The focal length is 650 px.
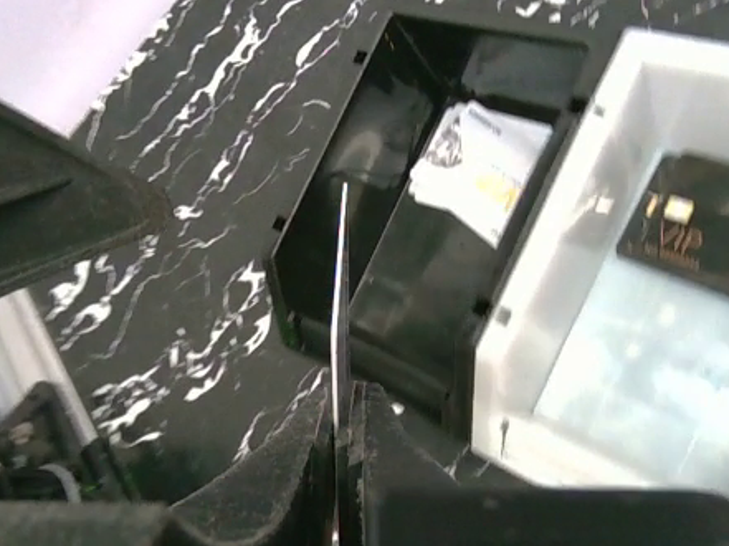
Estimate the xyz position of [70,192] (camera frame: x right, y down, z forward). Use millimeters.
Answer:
(-86, -23, 194)

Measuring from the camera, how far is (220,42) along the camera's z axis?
49.6 cm

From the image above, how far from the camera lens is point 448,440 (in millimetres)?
327

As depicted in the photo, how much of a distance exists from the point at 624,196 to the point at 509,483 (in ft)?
0.475

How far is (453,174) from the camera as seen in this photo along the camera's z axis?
1.185ft

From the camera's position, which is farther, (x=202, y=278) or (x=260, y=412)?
(x=202, y=278)

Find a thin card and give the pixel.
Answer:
(343,290)

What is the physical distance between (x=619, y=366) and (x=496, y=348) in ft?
0.273

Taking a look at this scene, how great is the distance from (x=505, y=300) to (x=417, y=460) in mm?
166

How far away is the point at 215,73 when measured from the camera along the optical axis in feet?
1.606

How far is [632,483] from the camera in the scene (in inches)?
9.64

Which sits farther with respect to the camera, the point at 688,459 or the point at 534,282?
the point at 688,459

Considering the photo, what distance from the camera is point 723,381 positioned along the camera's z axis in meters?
0.274

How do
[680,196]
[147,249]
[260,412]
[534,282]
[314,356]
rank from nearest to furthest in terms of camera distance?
[534,282] → [680,196] → [314,356] → [260,412] → [147,249]

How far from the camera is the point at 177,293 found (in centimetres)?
44.7

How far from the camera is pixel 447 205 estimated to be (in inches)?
14.09

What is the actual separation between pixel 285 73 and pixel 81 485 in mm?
311

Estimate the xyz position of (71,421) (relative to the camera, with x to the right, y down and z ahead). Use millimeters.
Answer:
(-210, 106, 462)
